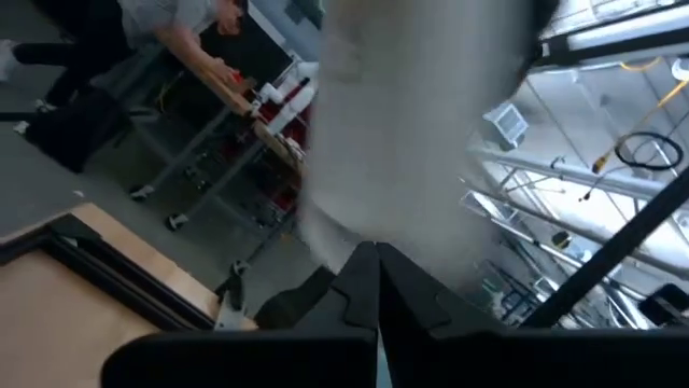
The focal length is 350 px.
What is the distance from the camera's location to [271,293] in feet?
9.595

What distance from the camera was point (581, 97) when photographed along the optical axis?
301.3 cm

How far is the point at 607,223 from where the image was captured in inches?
143.11

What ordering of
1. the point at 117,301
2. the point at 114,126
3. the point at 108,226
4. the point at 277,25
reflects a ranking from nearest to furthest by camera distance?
the point at 117,301 → the point at 108,226 → the point at 114,126 → the point at 277,25

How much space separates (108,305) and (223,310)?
212 millimetres

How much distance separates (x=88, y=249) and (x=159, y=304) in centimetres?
13.5

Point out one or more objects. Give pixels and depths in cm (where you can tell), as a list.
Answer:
- lid [419, 128]
- person [172, 22]: 217.4 cm

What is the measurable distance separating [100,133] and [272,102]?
1082 millimetres

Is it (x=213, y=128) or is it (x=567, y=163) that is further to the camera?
(x=567, y=163)

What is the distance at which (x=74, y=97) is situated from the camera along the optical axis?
2.148 metres

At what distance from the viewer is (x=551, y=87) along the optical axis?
3.285 meters

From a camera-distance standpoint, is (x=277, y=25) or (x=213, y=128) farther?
(x=277, y=25)

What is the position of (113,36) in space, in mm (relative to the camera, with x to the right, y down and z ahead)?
(-1481, -1022, 2189)

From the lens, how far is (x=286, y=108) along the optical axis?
2.433 m

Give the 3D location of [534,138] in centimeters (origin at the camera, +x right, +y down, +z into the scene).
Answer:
(215.8, -67.2, 397.9)

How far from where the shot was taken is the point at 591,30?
1.531 meters

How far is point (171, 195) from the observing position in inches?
113.04

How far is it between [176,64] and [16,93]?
39.65 inches
